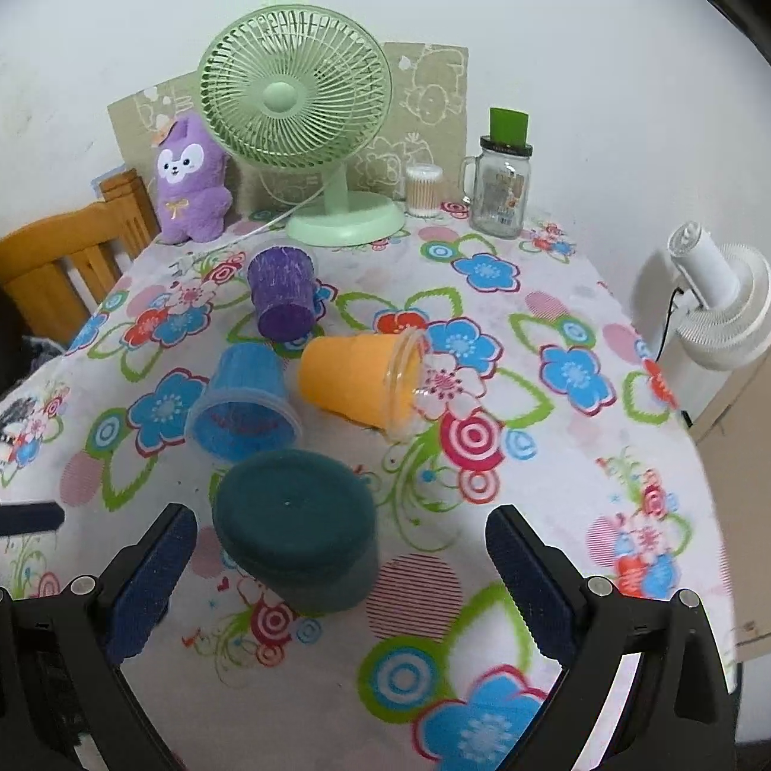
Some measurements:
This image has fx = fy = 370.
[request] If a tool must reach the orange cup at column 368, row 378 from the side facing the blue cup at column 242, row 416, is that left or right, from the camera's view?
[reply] left
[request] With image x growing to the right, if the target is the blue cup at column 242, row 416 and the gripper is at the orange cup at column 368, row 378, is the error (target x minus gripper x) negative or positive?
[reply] negative
